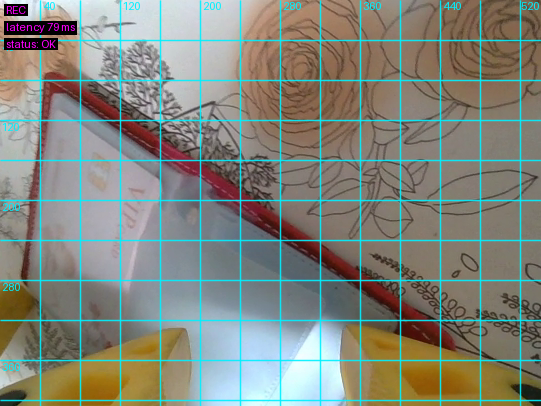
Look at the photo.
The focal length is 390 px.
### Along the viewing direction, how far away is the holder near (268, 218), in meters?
0.109 metres

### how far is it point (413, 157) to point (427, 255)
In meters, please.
0.023 metres

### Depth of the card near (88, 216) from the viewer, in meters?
0.139 metres

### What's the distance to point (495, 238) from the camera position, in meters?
0.083 metres

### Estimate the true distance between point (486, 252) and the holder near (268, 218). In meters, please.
0.053 metres

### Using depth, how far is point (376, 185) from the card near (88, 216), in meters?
0.103 metres

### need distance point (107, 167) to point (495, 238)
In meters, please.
0.114 metres

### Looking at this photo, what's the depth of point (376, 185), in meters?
0.093 metres

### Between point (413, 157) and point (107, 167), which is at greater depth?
Point (107, 167)

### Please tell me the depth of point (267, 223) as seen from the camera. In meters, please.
0.109 metres

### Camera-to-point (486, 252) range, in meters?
0.084 metres

